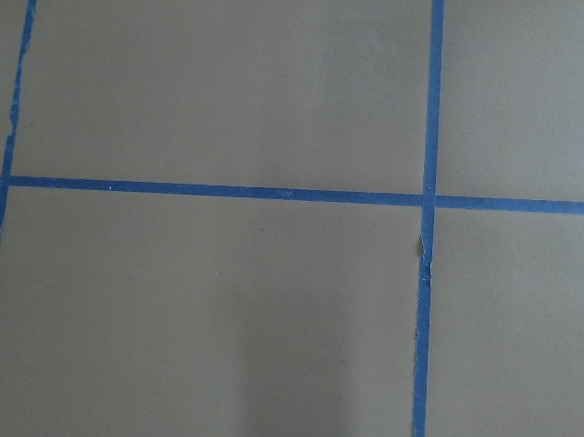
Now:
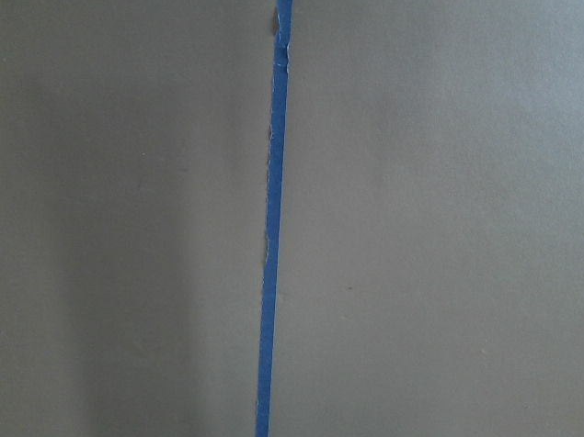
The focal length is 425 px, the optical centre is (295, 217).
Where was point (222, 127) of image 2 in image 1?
[375, 328]
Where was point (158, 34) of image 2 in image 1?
[329, 256]
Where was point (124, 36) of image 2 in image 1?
[304, 257]
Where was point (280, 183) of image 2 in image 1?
[425, 378]
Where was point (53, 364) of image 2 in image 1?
out of view
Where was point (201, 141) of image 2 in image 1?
[358, 339]
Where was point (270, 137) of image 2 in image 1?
[416, 337]
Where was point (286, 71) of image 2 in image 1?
[429, 284]
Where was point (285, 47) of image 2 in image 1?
[428, 265]
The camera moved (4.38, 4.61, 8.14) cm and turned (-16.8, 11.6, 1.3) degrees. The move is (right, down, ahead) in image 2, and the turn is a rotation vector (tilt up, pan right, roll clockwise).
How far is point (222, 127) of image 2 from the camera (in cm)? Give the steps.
Same point in image 1: (375, 328)
Lens distortion: small
With the camera's turn undone = (375, 328) rotated by (16.8, -11.6, -1.3) degrees = (287, 199)
Disparity in y = 199 − 127 = 72 px
Pixels from centre = 199 − 217 = -18 px
Depth = (focal length × move down − pixels from centre × move ahead) / disparity = (425 × 4.61 − (-18) × 8.14) / 72 = (1959.25 − (-146.52)) / 72 = 2105.77 / 72 = 29.2 cm
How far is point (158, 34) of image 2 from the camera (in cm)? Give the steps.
Same point in image 1: (329, 256)
Lens distortion: small
With the camera's turn undone = (329, 256) rotated by (16.8, -11.6, -1.3) degrees = (241, 130)
Disparity in y = 130 − 34 = 96 px
Pixels from centre = 130 − 217 = -87 px
Depth = (focal length × move down − pixels from centre × move ahead) / disparity = (425 × 4.61 − (-87) × 8.14) / 96 = (1959.25 − (-708.18)) / 96 = 2667.43 / 96 = 27.8 cm
